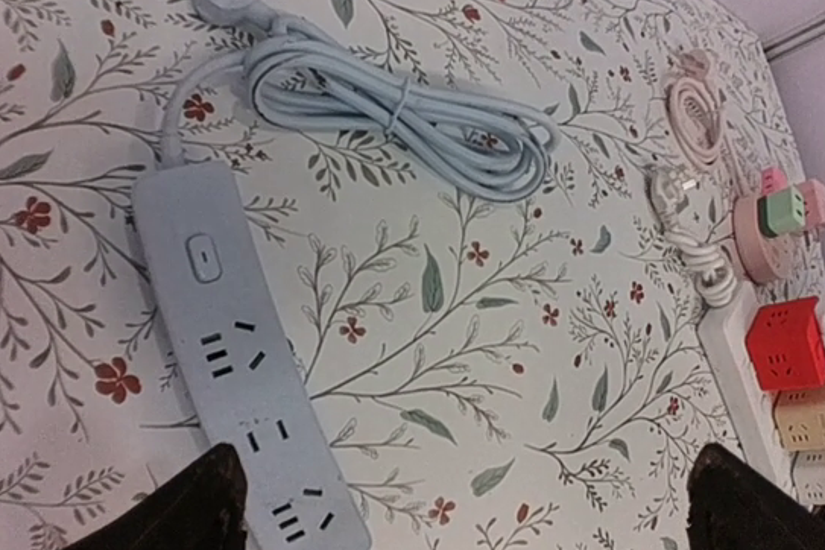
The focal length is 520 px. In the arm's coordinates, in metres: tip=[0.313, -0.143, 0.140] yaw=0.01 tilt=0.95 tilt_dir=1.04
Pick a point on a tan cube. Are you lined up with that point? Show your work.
Tan cube: pixel (810, 417)
Where the gripper would land if lowered straight down: (295, 433)
Error right in the image ≈ 0.434 m
Error up in the image ≈ -0.026 m (measured in the arm's xy plane; from this camera angle, the point appears above the landing spot)
Image right, in the arm's axes = (cos(yaw), sin(yaw)) = (cos(0.01), sin(0.01)) = (1.000, 0.010)
Image up, in the arm's axes = (-sin(yaw), cos(yaw)) = (-0.010, 1.000)
Move = error right · image right + error up · image up = 0.434 · (1.000, 0.010) + (-0.026) · (-0.010, 1.000) = (0.434, -0.022) m
New position = tip + move = (0.313, -0.143) + (0.434, -0.022) = (0.747, -0.165) m
Distance to move = √(0.434² + (-0.022)²) = 0.435 m
Lined up (within 0.02 m)? 0.435 ≥ 0.02, so no
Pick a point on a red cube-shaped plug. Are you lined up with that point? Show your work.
Red cube-shaped plug: pixel (786, 351)
Where the gripper would land if lowered straight down: (295, 433)
Error right in the image ≈ 0.380 m
Error up in the image ≈ 0.036 m
Image right, in the arm's axes = (cos(yaw), sin(yaw)) = (cos(0.01), sin(0.01)) = (1.000, 0.010)
Image up, in the arm's axes = (-sin(yaw), cos(yaw)) = (-0.010, 1.000)
Move = error right · image right + error up · image up = 0.380 · (1.000, 0.010) + 0.036 · (-0.010, 1.000) = (0.380, 0.040) m
New position = tip + move = (0.313, -0.143) + (0.380, 0.040) = (0.693, -0.103) m
Distance to move = √(0.380² + 0.040²) = 0.382 m
Lined up (within 0.02 m)? 0.382 ≥ 0.02, so no
